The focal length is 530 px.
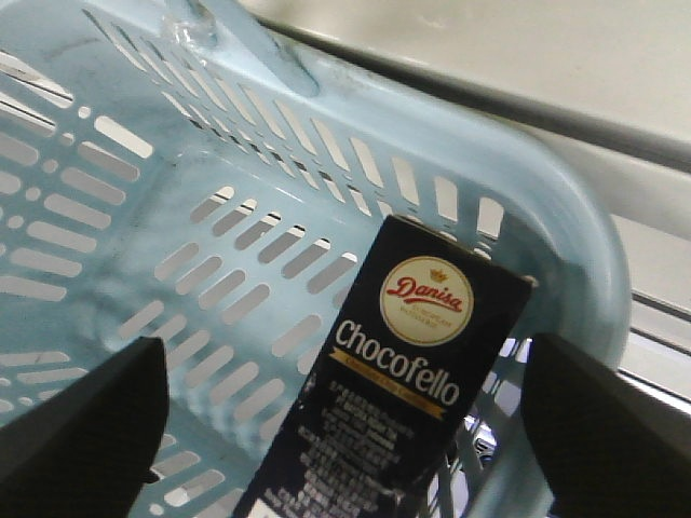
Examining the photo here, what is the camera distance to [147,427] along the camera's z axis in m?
0.106

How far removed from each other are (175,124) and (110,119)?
0.131 ft

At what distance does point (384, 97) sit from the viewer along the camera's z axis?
0.158m

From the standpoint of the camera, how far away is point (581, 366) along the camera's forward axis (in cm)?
9.9

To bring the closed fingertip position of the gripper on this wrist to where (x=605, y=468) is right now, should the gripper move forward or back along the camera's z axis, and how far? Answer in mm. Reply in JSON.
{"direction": "back", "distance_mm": 33}

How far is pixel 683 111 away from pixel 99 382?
0.505 feet

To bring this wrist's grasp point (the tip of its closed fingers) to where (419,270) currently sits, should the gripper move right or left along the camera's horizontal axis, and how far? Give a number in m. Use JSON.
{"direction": "right", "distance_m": 0.020}

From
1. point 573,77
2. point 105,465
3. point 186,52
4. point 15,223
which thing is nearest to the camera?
point 105,465

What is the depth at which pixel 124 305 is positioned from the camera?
333 mm

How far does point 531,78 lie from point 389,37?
4.7 cm

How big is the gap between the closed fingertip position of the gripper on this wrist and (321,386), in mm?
19

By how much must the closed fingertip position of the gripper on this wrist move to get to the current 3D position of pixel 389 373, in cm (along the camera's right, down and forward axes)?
(1.1, 0.3, 1.2)

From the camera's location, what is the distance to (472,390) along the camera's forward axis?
5.06 inches

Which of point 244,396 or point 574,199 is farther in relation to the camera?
point 244,396

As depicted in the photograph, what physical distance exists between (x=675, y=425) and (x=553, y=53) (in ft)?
0.369

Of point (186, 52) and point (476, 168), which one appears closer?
point (476, 168)

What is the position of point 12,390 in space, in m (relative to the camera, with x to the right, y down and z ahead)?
(-0.163, 0.073, 0.260)

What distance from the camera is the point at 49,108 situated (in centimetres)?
27.4

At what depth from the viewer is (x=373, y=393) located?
133 millimetres

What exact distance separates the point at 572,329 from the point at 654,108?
0.065 metres

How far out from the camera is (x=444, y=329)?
0.133 m

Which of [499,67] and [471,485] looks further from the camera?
[499,67]

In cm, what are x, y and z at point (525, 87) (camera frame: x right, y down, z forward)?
(5.3, -4.5, 15.6)

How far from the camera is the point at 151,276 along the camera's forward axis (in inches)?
13.19

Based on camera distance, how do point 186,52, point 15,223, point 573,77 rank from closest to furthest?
point 573,77, point 186,52, point 15,223

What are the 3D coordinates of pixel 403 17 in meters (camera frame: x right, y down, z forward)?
(0.019, -0.072, 0.170)

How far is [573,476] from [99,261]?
30.5 cm
